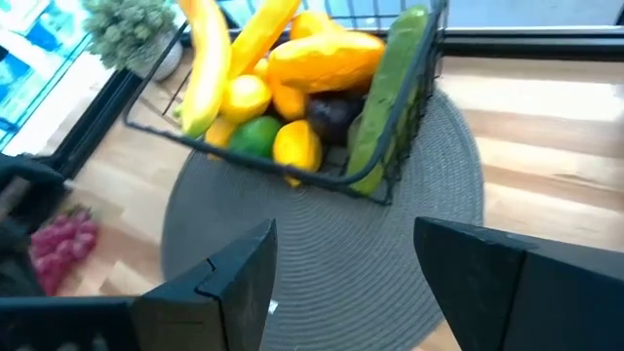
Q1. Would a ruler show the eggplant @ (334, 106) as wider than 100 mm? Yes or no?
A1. no

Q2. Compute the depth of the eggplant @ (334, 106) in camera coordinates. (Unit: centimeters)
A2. 30.9

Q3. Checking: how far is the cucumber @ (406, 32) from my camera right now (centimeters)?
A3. 25.6

